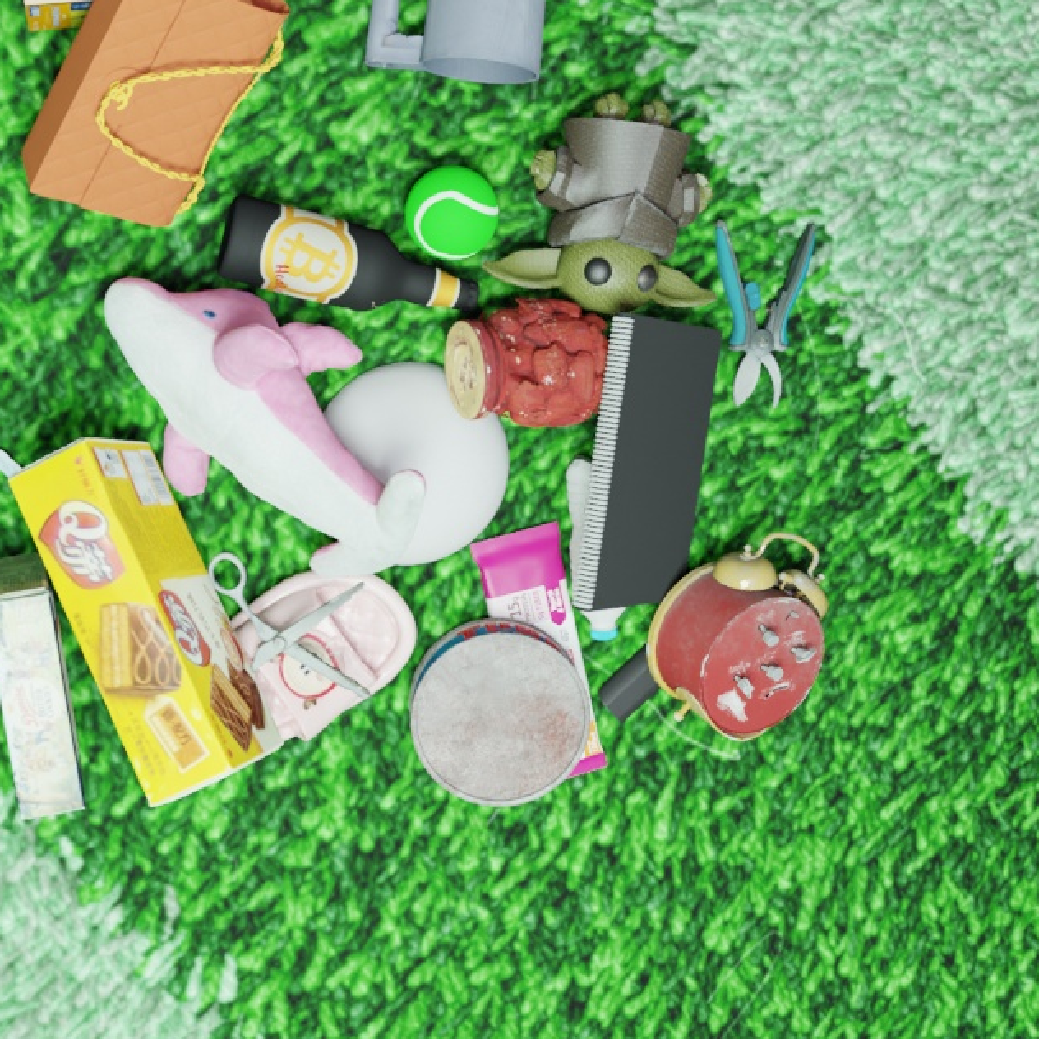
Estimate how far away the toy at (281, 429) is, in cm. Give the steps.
Endpoints: (105, 322), (423, 504)
Physical size ≈ 24.8 cm
Apparent size = √((423 − 105)² + (504 − 322)²) = 366 px
Focal length ≈ 1510 px
Distance = focal length × physical size ÷ apparent size = 1510 × 24.8 ÷ 366 = 102.3 cm
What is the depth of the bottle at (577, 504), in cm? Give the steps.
Endpoints: (570, 463), (609, 640)
Physical size ≈ 13.5 cm
Apparent size = √((609 − 570)² + (640 − 463)²) = 181 px
Distance = focal length × physical size ÷ apparent size = 1510 × 13.5 ÷ 181 = 112.6 cm
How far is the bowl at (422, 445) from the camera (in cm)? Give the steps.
Endpoints: (386, 364), (464, 548)
Physical size ≈ 14.3 cm
Apparent size = √((464 − 386)² + (548 − 364)²) = 200 px
Distance = focal length × physical size ÷ apparent size = 1510 × 14.3 ÷ 200 = 108.0 cm
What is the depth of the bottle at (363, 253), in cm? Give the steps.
Endpoints: (223, 237), (478, 299)
Physical size ≈ 18.3 cm
Apparent size = √((478 − 223)² + (299 − 237)²) = 262 px
Distance = focal length × physical size ÷ apparent size = 1510 × 18.3 ÷ 262 = 105.5 cm
